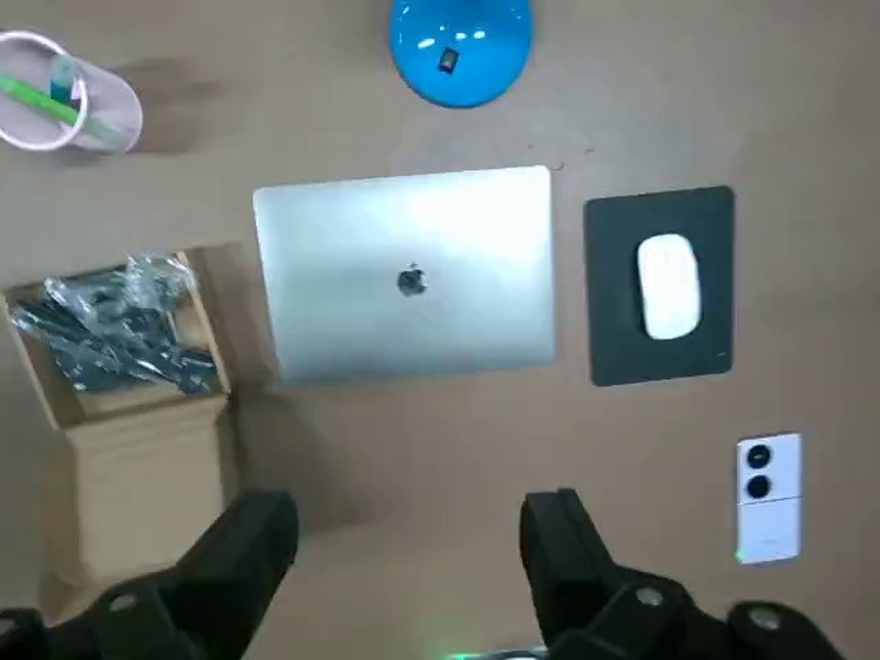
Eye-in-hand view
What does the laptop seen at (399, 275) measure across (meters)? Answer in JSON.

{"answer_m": 0.208}

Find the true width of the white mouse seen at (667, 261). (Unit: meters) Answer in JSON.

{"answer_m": 0.061}

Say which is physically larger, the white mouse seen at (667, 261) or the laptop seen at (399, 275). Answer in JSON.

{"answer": "laptop"}

